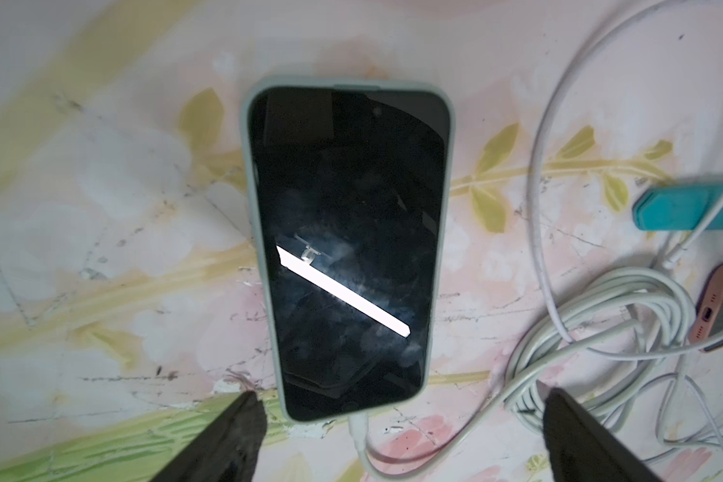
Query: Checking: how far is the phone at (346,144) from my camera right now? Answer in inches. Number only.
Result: 4.4
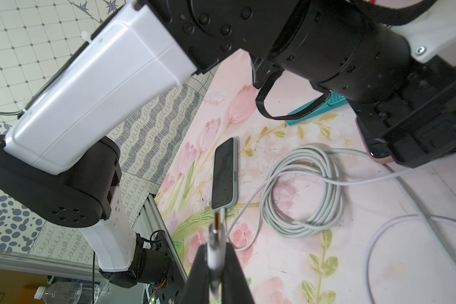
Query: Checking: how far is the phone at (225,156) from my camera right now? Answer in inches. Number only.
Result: 19.3
